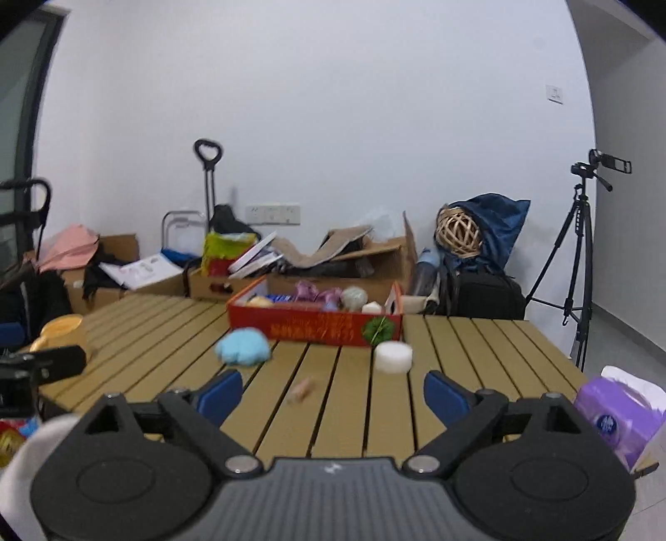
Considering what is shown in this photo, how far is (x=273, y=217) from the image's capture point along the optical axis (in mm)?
1286

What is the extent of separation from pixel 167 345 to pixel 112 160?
1.558m

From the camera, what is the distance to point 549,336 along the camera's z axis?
1.220 m

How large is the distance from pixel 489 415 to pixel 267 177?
4.391 feet

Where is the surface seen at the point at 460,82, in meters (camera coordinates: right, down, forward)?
(0.526, -0.915, 0.975)

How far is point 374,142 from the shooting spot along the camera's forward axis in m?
1.126

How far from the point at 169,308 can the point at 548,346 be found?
0.899 m

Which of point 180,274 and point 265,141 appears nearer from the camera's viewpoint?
point 180,274

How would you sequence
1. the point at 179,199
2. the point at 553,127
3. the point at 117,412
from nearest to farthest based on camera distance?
the point at 117,412
the point at 553,127
the point at 179,199

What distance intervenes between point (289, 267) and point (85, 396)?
60.8 centimetres

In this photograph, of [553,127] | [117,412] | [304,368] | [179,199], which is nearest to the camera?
[117,412]

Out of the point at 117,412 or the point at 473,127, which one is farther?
the point at 473,127

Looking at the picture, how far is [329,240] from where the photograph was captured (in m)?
0.939

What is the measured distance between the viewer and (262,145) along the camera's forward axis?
120.2 centimetres

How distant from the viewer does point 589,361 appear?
3.600 ft

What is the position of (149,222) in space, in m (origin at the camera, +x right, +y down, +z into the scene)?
(-0.979, -0.417, 1.394)

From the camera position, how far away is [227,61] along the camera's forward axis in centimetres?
109.0

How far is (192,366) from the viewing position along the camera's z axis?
1.501 feet

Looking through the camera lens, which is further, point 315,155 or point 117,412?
point 315,155

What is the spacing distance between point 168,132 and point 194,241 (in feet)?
2.008

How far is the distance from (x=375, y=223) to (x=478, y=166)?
1.637 feet

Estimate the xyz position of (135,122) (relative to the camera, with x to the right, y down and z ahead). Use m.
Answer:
(-1.109, -0.993, 1.240)

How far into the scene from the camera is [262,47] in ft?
3.446
